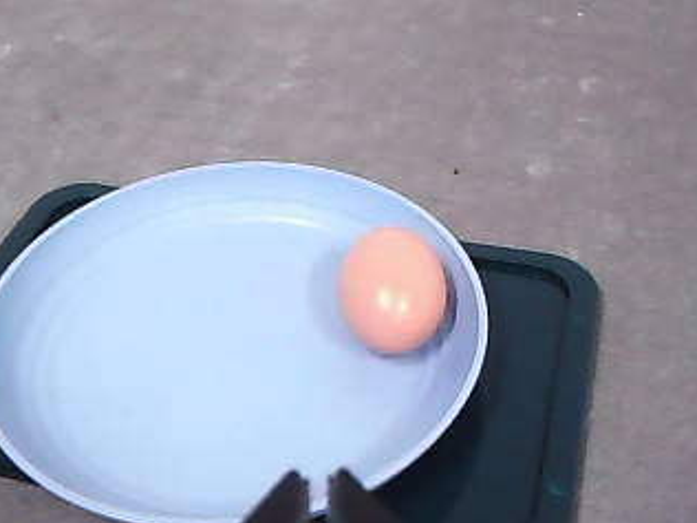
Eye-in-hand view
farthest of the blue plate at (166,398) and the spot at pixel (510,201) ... The spot at pixel (510,201)
